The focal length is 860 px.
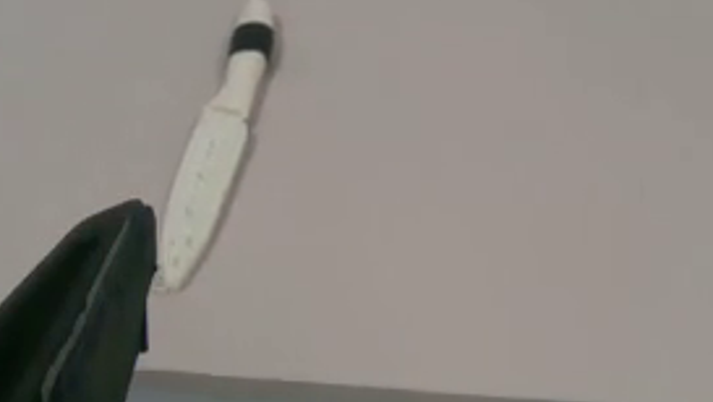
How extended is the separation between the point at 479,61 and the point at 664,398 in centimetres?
19.1

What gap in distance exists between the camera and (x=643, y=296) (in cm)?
33.7

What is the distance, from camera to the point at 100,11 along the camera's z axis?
0.470 m

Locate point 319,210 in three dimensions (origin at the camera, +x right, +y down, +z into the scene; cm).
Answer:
(-1.5, 0.4, 37.8)

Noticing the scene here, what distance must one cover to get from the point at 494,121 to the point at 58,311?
319 mm

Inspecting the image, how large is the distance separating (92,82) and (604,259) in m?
0.264

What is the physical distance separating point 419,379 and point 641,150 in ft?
0.492

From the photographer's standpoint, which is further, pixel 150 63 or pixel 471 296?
pixel 150 63

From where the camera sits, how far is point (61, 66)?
17.64 inches

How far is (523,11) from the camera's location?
17.50 inches

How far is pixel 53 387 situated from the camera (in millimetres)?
90

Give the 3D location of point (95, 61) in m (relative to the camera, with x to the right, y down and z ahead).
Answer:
(-0.132, -0.070, 0.448)

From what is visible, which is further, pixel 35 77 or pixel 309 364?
pixel 35 77

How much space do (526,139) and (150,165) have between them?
17.3 centimetres

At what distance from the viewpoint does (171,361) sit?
34.1 cm

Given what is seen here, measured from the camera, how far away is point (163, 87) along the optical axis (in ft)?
1.415

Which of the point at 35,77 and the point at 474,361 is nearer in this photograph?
the point at 474,361

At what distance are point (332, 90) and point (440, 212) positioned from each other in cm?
9.0

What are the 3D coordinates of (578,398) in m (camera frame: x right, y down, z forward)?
(0.084, 0.075, 0.314)

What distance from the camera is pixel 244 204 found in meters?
0.383

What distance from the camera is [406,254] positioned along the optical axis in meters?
0.359
